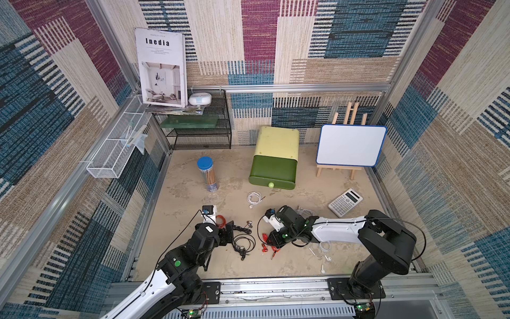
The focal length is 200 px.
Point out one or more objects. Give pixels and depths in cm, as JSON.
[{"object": "small whiteboard on easel", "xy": [352, 146], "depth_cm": 95.6}, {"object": "Inedia magazine", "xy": [162, 54], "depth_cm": 77.2}, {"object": "green sheet on shelf", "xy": [173, 122], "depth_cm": 100.2}, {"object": "blue-lid pencil canister", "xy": [205, 164], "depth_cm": 89.0}, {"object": "green three-drawer cabinet", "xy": [274, 163], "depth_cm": 91.6}, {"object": "black wire shelf rack", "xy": [205, 123], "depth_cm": 95.5}]
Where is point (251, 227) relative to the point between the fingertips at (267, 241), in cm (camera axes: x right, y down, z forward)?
-7.1, -4.6, 4.2
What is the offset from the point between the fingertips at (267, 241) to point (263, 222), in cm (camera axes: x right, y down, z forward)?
-1.9, -9.3, -3.1
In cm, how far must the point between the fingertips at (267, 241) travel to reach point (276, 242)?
10.8
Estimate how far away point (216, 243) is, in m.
0.58
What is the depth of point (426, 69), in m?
0.78
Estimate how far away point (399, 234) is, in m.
0.48
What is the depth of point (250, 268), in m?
0.82
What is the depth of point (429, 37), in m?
0.77
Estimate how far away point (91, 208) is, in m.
0.69
